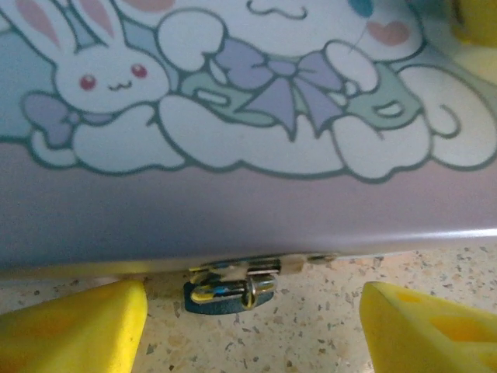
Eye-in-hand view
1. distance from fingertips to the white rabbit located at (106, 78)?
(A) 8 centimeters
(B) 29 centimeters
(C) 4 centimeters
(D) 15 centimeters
A
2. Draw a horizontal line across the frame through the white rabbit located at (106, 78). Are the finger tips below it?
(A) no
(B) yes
B
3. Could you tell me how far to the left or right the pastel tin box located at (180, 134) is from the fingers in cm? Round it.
left by 1 centimeter
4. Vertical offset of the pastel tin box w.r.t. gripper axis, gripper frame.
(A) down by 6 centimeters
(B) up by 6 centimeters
B
